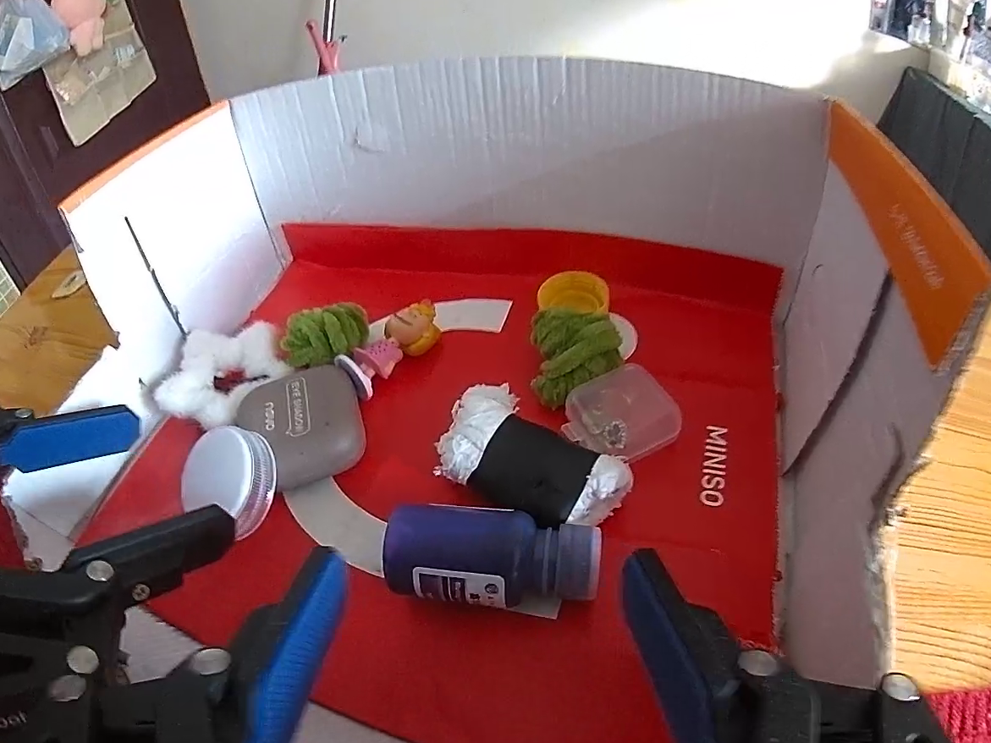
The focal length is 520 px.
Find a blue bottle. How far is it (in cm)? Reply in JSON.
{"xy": [443, 553], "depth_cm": 13.1}
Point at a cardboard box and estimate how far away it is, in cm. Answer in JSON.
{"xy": [806, 240], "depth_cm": 17.6}
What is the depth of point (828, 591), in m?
0.109
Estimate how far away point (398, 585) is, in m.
0.134
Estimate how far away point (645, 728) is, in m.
0.117
